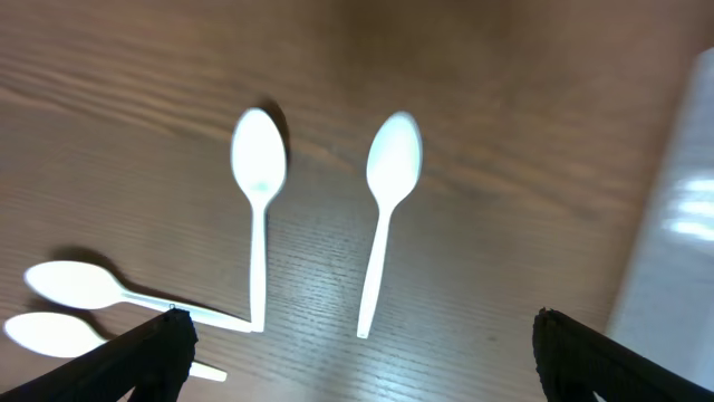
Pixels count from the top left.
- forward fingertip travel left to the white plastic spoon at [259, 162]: 0.171 m.
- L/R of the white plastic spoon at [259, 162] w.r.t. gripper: Left.
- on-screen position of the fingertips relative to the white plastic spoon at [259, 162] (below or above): Below.
